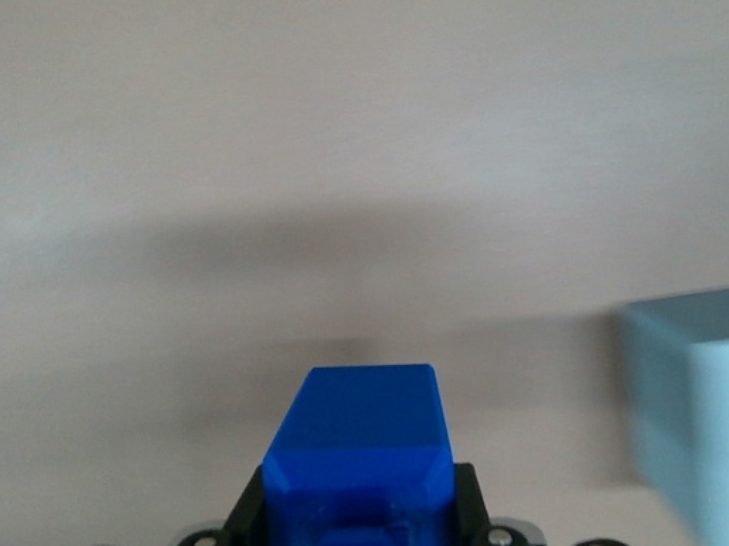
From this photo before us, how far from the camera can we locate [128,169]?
0.281 metres

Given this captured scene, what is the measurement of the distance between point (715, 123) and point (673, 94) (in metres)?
0.026

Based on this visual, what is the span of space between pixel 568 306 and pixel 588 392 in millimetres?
47

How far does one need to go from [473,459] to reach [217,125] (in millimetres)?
215

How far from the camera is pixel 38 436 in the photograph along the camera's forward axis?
304 millimetres

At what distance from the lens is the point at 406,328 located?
0.915 ft

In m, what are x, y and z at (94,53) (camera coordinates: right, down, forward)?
(-0.130, -0.107, 0.275)

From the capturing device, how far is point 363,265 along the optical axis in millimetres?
277

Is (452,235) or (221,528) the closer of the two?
(221,528)

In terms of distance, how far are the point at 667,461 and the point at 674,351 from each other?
58 millimetres

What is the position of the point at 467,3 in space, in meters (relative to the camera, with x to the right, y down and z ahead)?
(0.049, -0.127, 0.257)

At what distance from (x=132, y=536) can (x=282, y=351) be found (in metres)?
0.139

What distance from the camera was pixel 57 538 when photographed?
1.020 ft

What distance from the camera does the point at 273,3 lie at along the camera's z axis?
0.265 metres

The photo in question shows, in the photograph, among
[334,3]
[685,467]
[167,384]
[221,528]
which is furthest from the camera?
[167,384]

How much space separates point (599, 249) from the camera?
0.868 feet

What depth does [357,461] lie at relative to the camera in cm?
13.0

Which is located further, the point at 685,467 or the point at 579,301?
the point at 579,301

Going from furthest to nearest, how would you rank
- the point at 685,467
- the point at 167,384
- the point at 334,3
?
the point at 167,384
the point at 334,3
the point at 685,467

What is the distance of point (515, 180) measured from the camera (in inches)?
10.42

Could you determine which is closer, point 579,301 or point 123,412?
point 579,301

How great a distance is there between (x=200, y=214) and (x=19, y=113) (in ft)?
0.331

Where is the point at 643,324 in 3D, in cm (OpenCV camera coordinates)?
(12.9, 2.4, 24.2)
